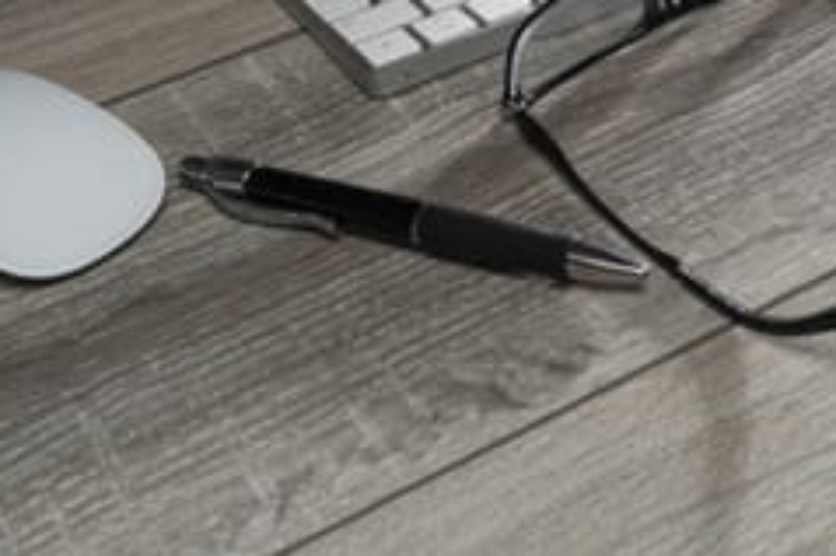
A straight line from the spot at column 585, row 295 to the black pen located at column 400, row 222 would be 2.1 inches long.
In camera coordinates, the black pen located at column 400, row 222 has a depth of 25.0 inches.
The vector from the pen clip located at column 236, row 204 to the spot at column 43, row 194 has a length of 2.0 inches.
